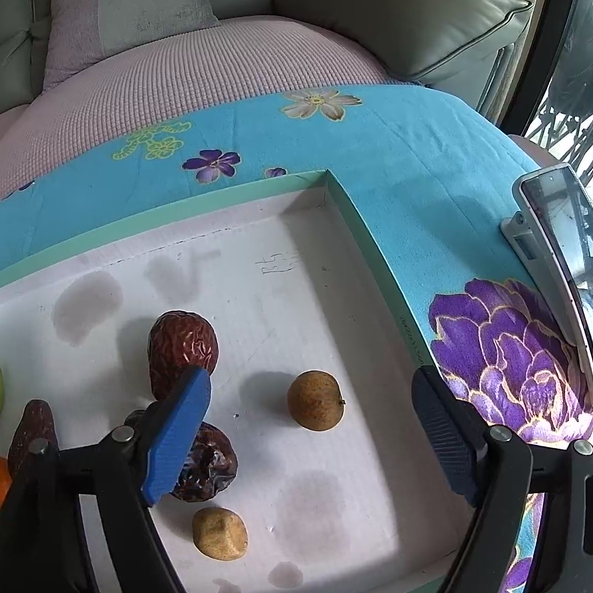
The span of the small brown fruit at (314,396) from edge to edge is 2.4 cm.
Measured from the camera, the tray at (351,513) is 11.7 cm away.
